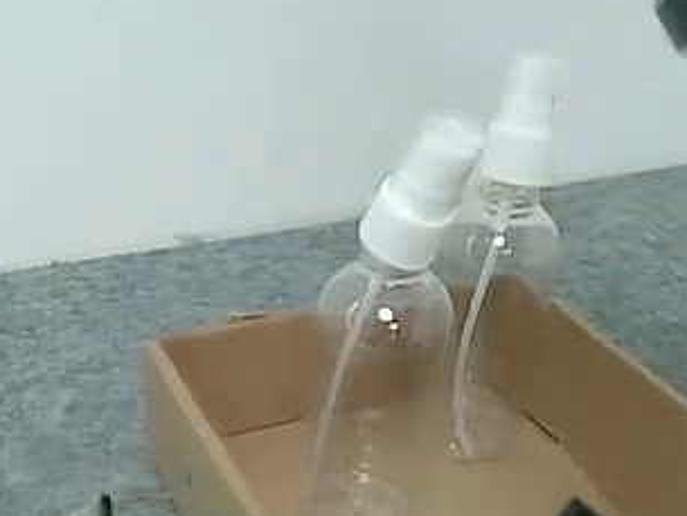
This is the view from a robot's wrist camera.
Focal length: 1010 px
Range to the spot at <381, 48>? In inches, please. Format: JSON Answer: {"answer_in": 20.7}
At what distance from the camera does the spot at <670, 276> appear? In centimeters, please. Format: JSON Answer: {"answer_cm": 53.8}
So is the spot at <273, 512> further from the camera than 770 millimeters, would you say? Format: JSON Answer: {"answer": false}
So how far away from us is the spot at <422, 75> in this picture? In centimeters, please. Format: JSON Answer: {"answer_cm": 54.7}
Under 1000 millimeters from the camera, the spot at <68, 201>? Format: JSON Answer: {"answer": true}
